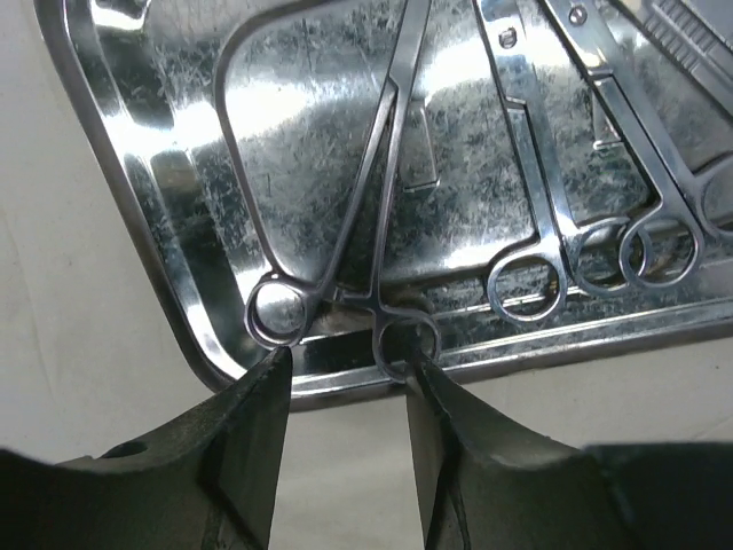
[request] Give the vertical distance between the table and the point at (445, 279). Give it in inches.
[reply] 0.0 inches.
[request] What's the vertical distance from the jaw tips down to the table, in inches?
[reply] 0.6 inches.
